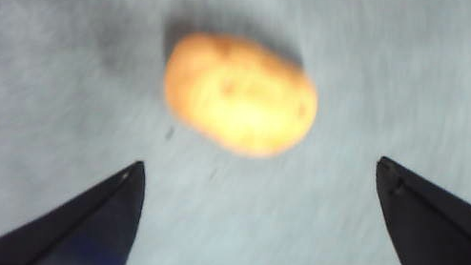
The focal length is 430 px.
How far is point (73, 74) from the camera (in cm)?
26.3
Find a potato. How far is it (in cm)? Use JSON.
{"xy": [230, 89], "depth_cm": 22.8}
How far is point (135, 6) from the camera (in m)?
0.27
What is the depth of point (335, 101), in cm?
30.2
